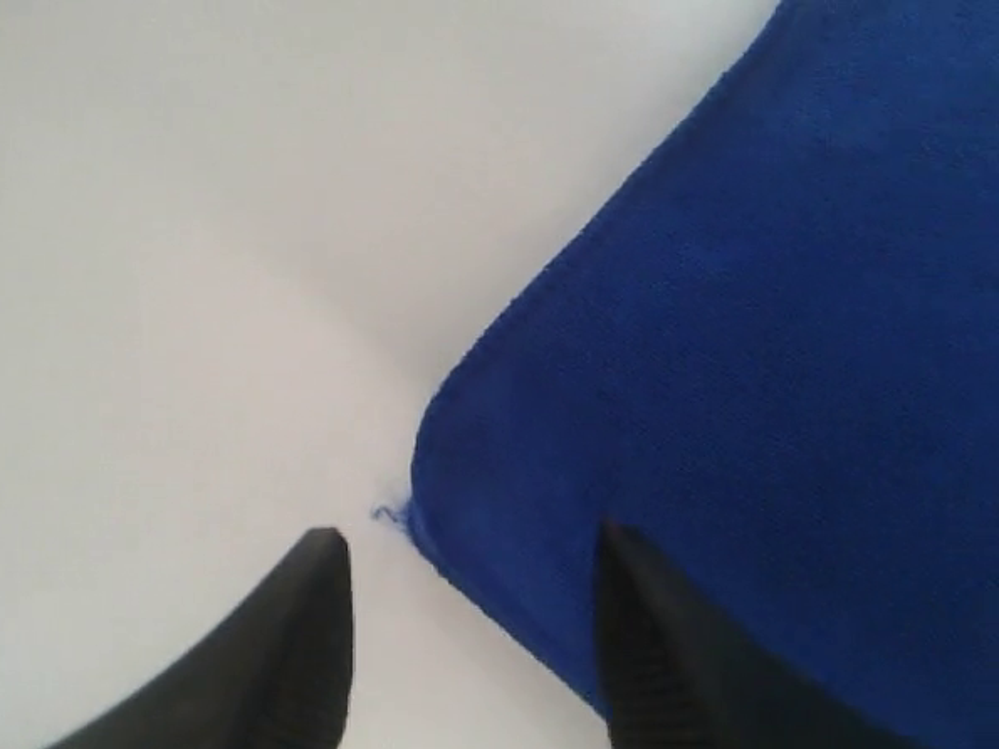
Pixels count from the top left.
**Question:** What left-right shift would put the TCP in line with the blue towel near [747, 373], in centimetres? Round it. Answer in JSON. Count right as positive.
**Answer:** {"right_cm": 7}

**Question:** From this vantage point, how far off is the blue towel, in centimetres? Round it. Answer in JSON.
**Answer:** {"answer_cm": 19}

